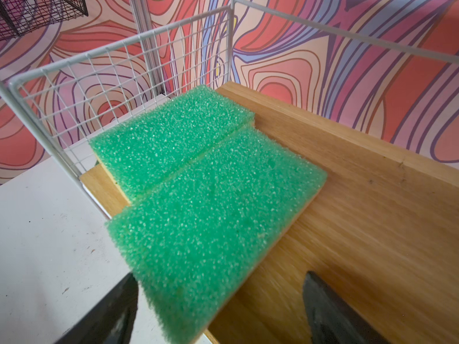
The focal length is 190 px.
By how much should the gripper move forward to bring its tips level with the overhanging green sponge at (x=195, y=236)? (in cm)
1.2 centimetres
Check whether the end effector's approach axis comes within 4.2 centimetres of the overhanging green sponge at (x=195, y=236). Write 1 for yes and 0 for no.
1
